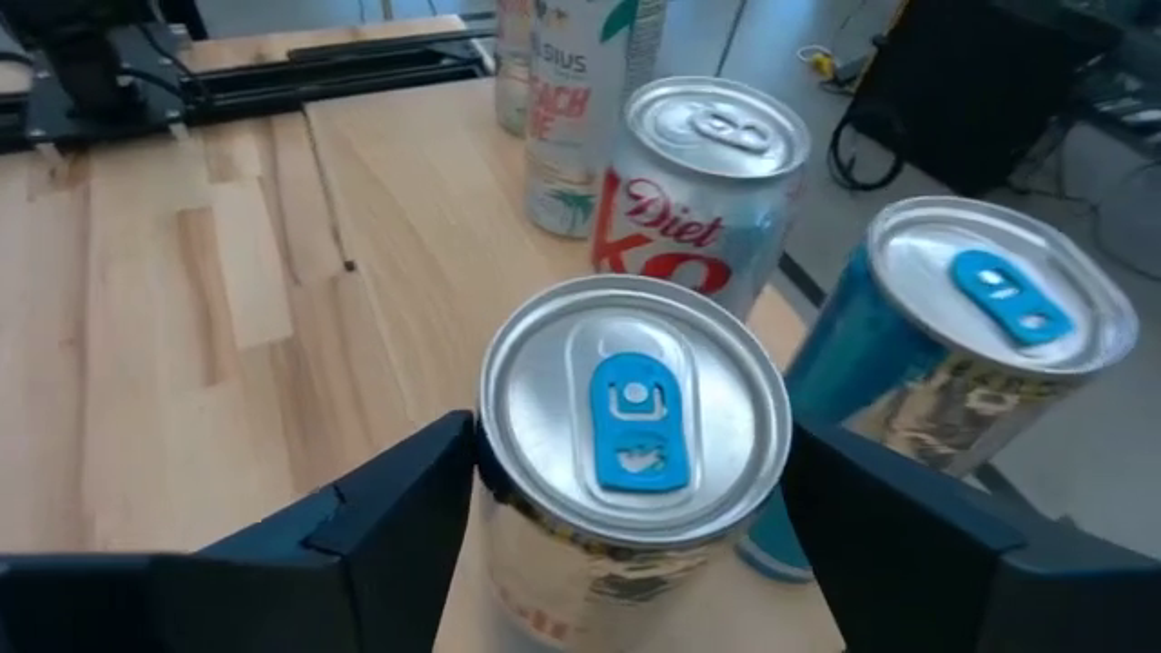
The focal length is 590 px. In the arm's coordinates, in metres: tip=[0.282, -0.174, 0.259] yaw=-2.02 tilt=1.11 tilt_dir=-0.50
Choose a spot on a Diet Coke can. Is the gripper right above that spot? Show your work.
Diet Coke can: pixel (699, 189)
Spot straight below the gripper: (633, 431)
Offset right in the picture ≈ 0.024 m
Offset up in the picture ≈ 0.079 m
Picture right, in the arm's axes = (cos(yaw), sin(yaw)) = (cos(-2.02), sin(-2.02)) = (-0.434, -0.901)
Picture up, in the arm's axes = (-sin(yaw), cos(yaw)) = (0.901, -0.434)
Move = offset right · picture right + offset up · picture up = 0.024 · (-0.434, -0.901) + 0.079 · (0.901, -0.434) = (0.061, -0.056) m
New position = tip + move = (0.282, -0.174) + (0.061, -0.056) = (0.343, -0.230) m
Distance to move = √(0.061² + (-0.056)²) = 0.083 m
Lined up (within 0.02 m)? 0.083 ≥ 0.02, so no
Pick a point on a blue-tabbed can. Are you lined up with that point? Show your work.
Blue-tabbed can: pixel (634, 476)
Spot straight below the gripper: (633, 431)
Offset right in the picture ≈ -0.003 m
Offset up in the picture ≈ -0.018 m
Picture right, in the arm's axes = (cos(yaw), sin(yaw)) = (cos(-2.02), sin(-2.02)) = (-0.434, -0.901)
Picture up, in the arm's axes = (-sin(yaw), cos(yaw)) = (0.901, -0.434)
Move = offset right · picture right + offset up · picture up = -0.003 · (-0.434, -0.901) + (-0.018) · (0.901, -0.434) = (-0.015, 0.011) m
New position = tip + move = (0.282, -0.174) + (-0.015, 0.011) = (0.267, -0.163) m
Distance to move = √((-0.015)² + 0.011²) = 0.019 m
Lined up (within 0.02 m)? 0.019 < 0.02, so yes
